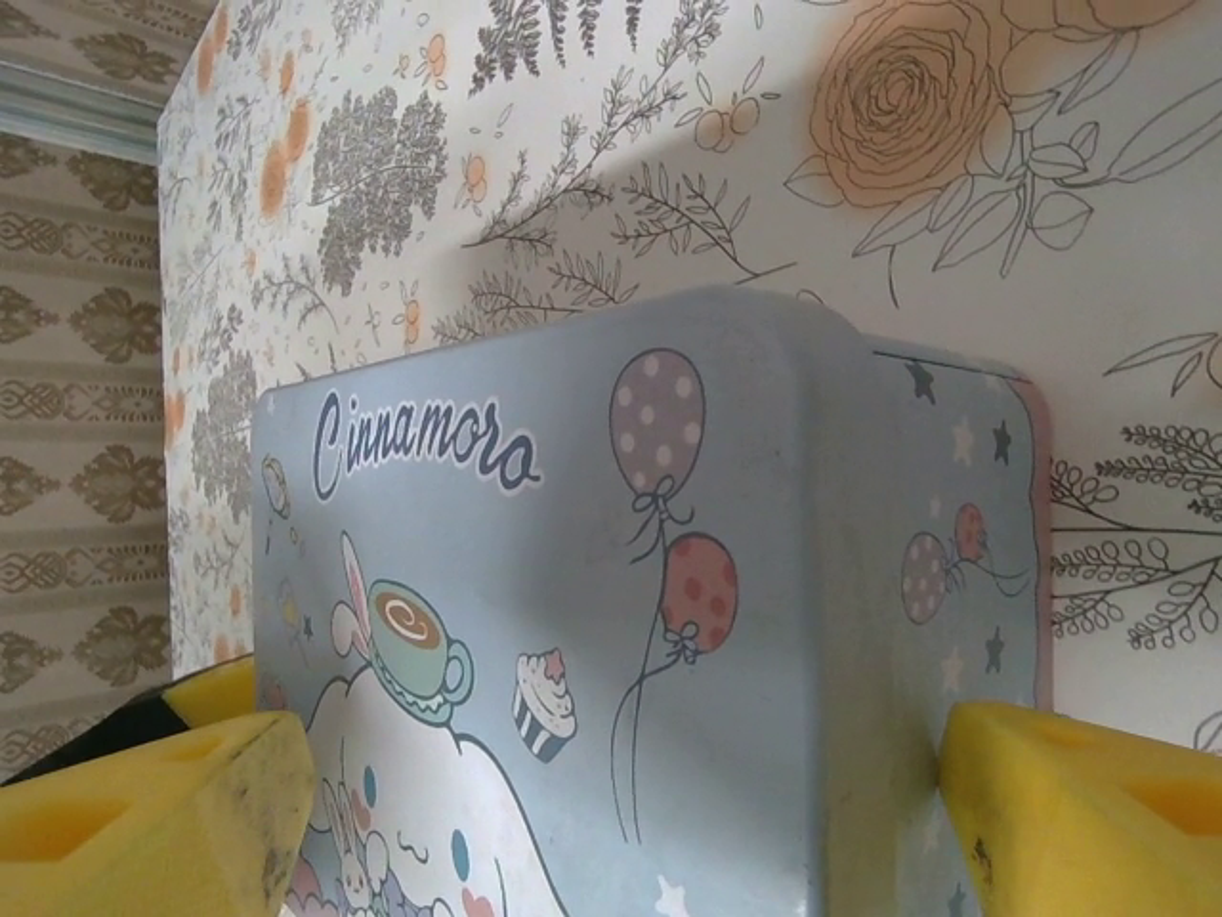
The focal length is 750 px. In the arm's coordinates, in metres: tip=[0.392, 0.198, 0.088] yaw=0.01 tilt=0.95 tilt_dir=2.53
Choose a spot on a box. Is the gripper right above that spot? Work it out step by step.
Box: at (634, 591)
Spot straight below the gripper: (626, 742)
Gap right in the image ≈ 0.007 m
Gap up in the image ≈ 0.020 m
Image right, in the arm's axes = (cos(yaw), sin(yaw)) = (cos(0.01), sin(0.01)) = (1.000, 0.010)
Image up, in the arm's axes = (-sin(yaw), cos(yaw)) = (-0.010, 1.000)
Move = gap right * image right + gap up * image up = 0.007 * (1.000, 0.010) + 0.020 * (-0.010, 1.000) = (0.007, 0.020) m
New position = tip + move = (0.392, 0.198) + (0.007, 0.020) = (0.399, 0.218) m
Distance to move = sqrt(0.007^2 + 0.020^2) = 0.021 m
Lined up (within 0.02 m)? 0.021 >= 0.02, so no
